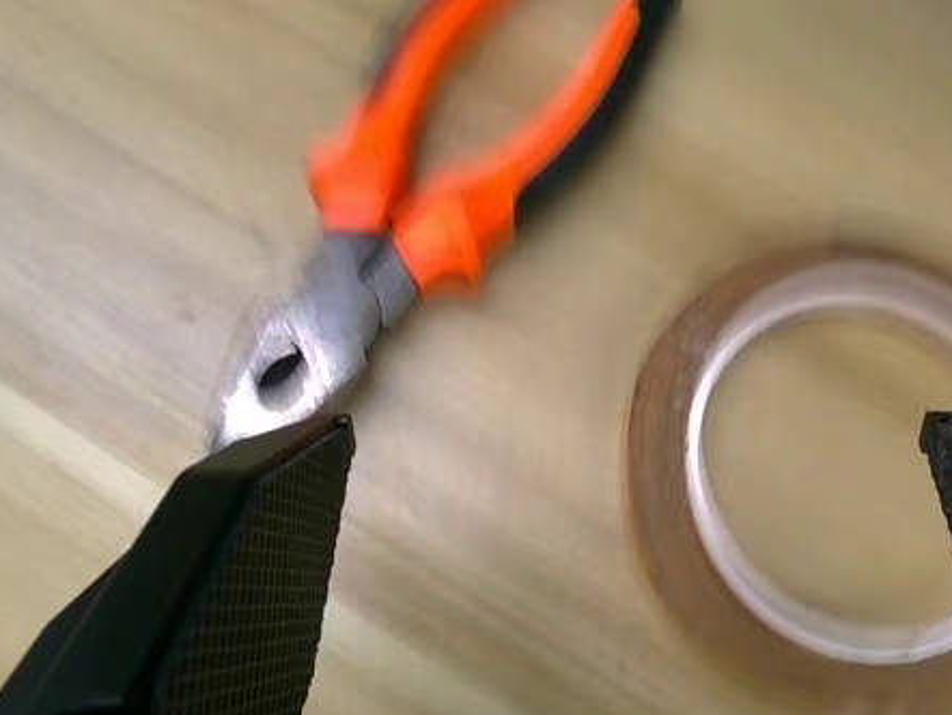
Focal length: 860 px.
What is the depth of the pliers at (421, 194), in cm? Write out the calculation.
Physical span ≈ 4.4 cm
Edges: (336, 133), (497, 249)
Span in the image = √((497 − 336)² + (249 − 133)²) = 198 px
Depth = focal length × physical span / span in the image = 860 × 4.4 / 198 = 19.1 cm
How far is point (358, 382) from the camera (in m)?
0.187
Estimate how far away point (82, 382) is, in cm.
18.2
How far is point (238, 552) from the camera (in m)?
0.069
